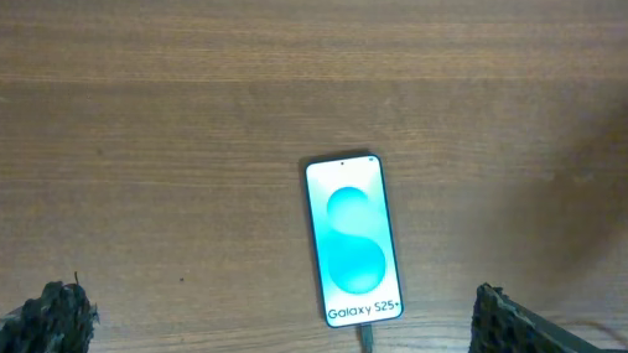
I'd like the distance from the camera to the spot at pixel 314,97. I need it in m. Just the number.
0.403
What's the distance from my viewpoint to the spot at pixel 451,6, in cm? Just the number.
42.7
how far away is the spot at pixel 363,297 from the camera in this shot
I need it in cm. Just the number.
38.7
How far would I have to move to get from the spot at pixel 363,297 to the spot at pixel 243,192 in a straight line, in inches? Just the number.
6.0
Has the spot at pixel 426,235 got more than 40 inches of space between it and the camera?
No.
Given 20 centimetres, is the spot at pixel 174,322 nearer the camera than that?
No.
